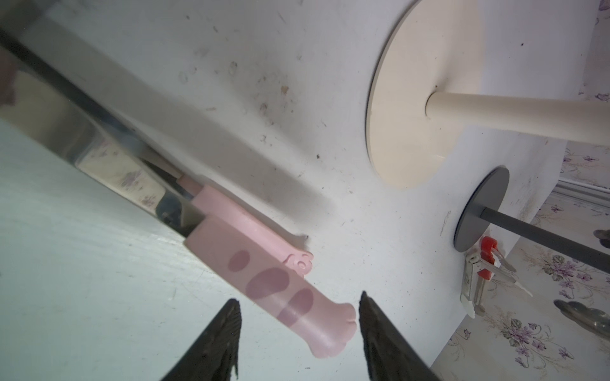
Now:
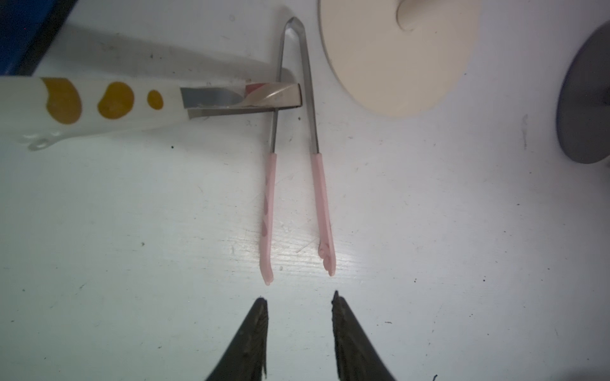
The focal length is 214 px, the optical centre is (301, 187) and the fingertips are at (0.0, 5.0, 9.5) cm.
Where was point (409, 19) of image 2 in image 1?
[432, 110]
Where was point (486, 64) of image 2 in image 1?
[449, 168]
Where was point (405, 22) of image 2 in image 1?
[429, 111]
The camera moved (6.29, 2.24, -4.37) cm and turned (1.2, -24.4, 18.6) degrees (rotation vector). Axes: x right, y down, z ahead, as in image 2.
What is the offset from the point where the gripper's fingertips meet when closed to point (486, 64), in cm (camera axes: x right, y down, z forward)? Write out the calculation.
Match in image 1: (449, 168)
Lens distortion: small
With the camera's turn undone = (449, 168) rotated by (-1.2, 24.4, -18.6) degrees = (627, 71)
Parallax in x = 627 − 486 = 141 px
Pixels from centre = 627 − 301 = 326 px
Depth = (focal length × move right − pixels from centre × move ahead) / parallax = (214 × 6.29 − 326 × (-4.37)) / 141 = (1346.06 − (-1424.62)) / 141 = 2770.68 / 141 = 19.7 cm
Right of the camera ≈ 17.1 cm
Down from the camera ≈ -10.7 cm
From the fingertips = (right, down, depth) − fingertips = (17.1, -10.7, 19.7) − (0.0, 5.0, 9.5) = (17.1, -15.7, 10.2) cm
Would closing now pinch that exact spot? no
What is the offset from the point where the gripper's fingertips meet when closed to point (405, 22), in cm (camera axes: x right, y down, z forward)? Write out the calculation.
Match in image 1: (429, 111)
Lens distortion: small
With the camera's turn undone = (429, 111) rotated by (-1.2, 24.4, -18.6) degrees = (550, 13)
Parallax in x = 550 − 405 = 145 px
Pixels from centre = 550 − 301 = 249 px
Depth = (focal length × move right − pixels from centre × move ahead) / parallax = (214 × 6.29 − 249 × (-4.37)) / 145 = (1346.06 − (-1088.13)) / 145 = 2434.19 / 145 = 16.8 cm
Right of the camera ≈ 8.2 cm
Down from the camera ≈ -12.2 cm
From the fingertips = (right, down, depth) − fingertips = (8.2, -12.2, 16.8) − (0.0, 5.0, 9.5) = (8.2, -17.2, 7.3) cm
Would closing now pinch that exact spot? no
